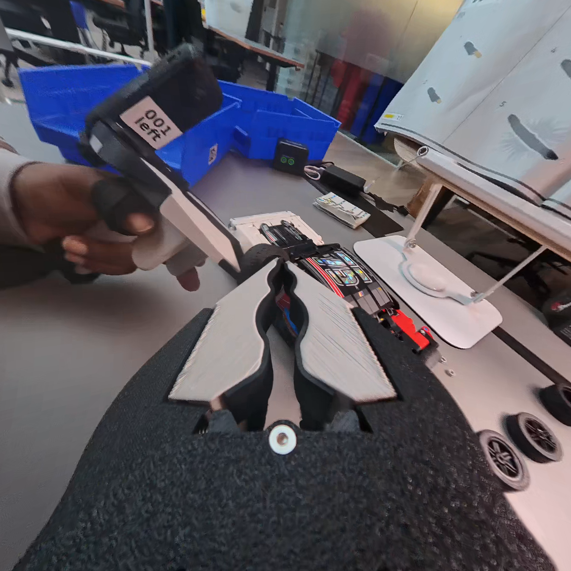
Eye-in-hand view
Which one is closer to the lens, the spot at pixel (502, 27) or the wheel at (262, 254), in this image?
the wheel at (262, 254)

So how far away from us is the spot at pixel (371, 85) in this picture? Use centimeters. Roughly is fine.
approx. 394 cm

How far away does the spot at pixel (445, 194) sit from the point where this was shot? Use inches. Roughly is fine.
approx. 69 in

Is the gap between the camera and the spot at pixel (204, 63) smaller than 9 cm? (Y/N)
N

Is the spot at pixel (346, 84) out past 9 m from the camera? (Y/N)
N

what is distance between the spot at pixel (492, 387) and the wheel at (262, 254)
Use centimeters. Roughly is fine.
approx. 32 cm

